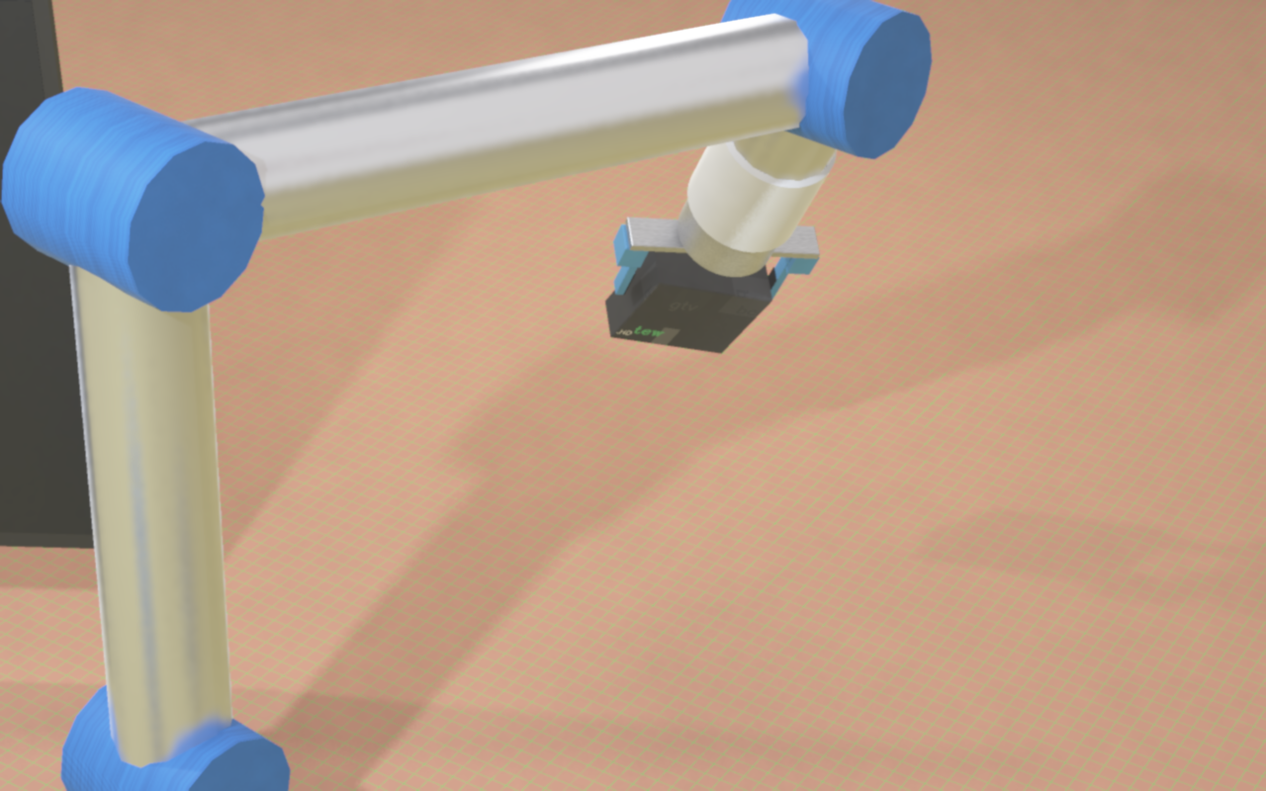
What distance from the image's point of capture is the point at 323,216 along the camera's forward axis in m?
1.247

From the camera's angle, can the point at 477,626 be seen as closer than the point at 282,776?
No

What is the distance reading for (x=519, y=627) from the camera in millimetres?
1674

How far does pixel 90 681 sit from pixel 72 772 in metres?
0.245

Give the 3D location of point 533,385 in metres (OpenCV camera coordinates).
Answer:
(-0.077, -0.008, 1.938)

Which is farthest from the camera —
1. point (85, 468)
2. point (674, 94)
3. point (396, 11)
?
point (396, 11)

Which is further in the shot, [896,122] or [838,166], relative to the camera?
[838,166]

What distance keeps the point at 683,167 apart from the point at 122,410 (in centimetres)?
108.5

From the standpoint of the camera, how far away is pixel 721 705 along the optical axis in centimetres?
160.5

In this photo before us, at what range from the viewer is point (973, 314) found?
203.4 cm

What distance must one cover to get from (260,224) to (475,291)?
84.2 centimetres

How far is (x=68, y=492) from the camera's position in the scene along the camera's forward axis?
1.540 m

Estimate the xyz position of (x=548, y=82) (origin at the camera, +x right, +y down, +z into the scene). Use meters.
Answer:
(-0.044, -0.164, 1.306)

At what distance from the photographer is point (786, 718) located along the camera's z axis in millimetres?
1594

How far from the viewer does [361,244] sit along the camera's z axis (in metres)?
2.132

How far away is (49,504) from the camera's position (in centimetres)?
154.5

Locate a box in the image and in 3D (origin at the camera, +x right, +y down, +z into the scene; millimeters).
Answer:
[686, 304], at (35, -59, 1616)

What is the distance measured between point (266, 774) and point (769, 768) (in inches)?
13.25
